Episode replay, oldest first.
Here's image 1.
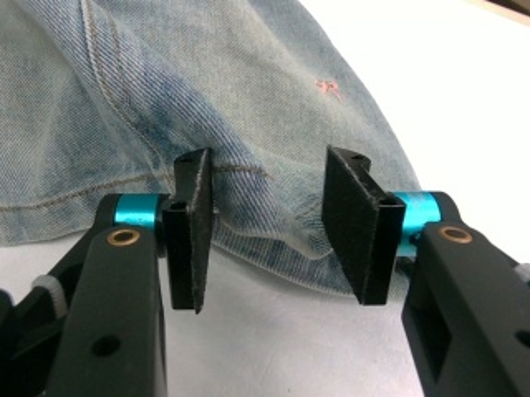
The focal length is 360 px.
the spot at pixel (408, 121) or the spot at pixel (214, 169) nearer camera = spot at pixel (214, 169)
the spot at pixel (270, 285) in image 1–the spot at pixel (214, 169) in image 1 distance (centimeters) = 6.3
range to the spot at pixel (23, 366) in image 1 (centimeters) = 5.5
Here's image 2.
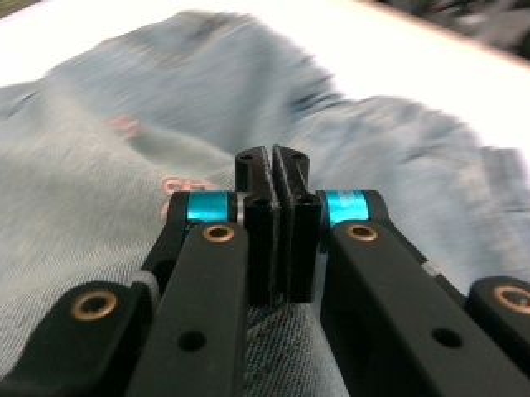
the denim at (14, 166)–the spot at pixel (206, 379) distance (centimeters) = 15.6
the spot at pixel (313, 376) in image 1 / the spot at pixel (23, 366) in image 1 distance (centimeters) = 10.6
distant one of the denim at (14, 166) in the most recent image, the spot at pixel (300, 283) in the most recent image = denim at (14, 166) in the most recent image
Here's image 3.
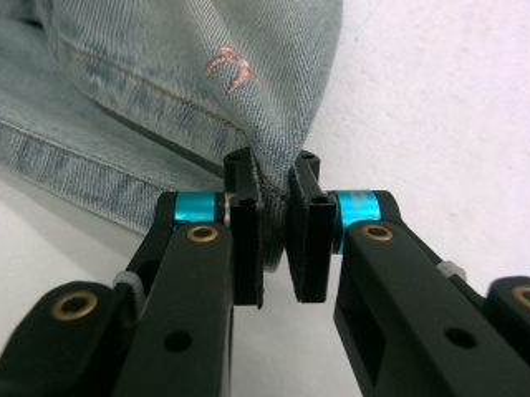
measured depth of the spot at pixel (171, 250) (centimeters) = 6.8
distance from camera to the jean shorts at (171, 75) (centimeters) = 14.1
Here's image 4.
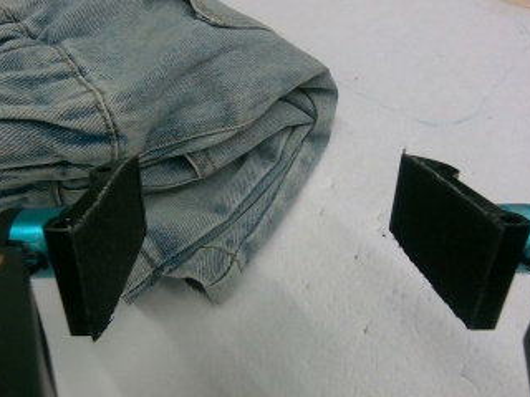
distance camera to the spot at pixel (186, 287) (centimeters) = 15.4
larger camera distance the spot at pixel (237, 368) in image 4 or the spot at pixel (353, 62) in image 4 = spot at pixel (353, 62) in image 4
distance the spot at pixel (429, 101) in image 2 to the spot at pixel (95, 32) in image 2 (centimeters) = 26.4
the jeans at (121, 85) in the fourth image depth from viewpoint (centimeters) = 13.2
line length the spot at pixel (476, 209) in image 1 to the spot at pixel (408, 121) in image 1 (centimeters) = 6.7
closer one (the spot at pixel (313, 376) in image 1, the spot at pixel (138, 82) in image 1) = spot at pixel (138, 82) in image 1
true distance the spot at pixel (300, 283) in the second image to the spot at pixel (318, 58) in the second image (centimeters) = 23.3
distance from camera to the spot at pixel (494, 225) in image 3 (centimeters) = 15.0
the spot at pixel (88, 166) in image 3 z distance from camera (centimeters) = 13.2
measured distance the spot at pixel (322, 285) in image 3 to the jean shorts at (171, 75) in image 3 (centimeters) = 10.0
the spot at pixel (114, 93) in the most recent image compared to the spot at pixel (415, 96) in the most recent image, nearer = spot at pixel (114, 93) in the most recent image
